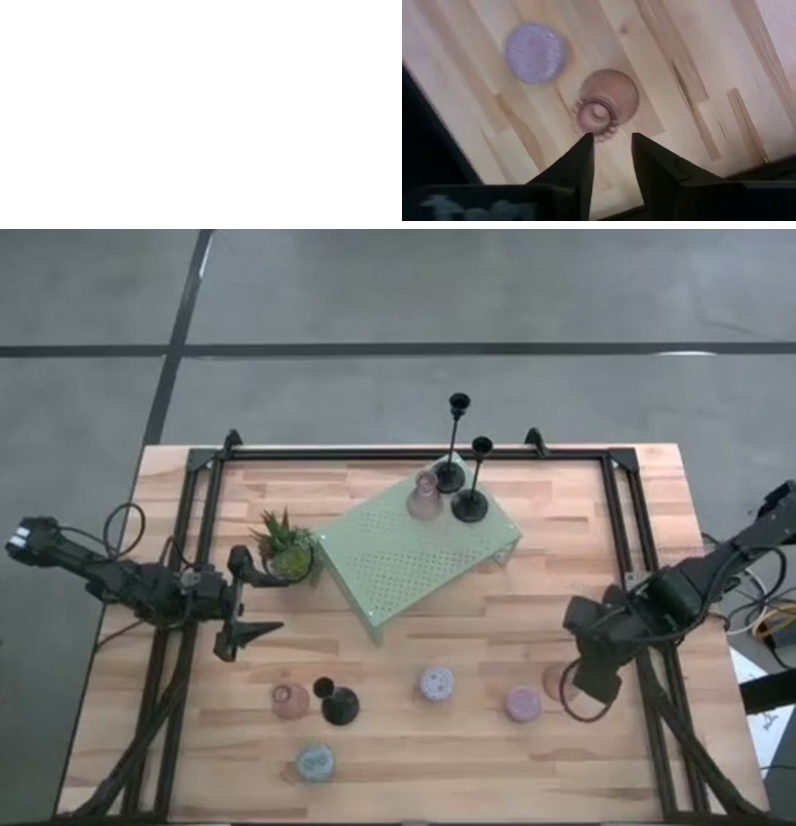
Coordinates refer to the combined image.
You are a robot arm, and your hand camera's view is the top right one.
### open gripper how much for the purple puck at (535, 52)? I need it in millimetres. Tell me briefly.
Maybe 63 mm.

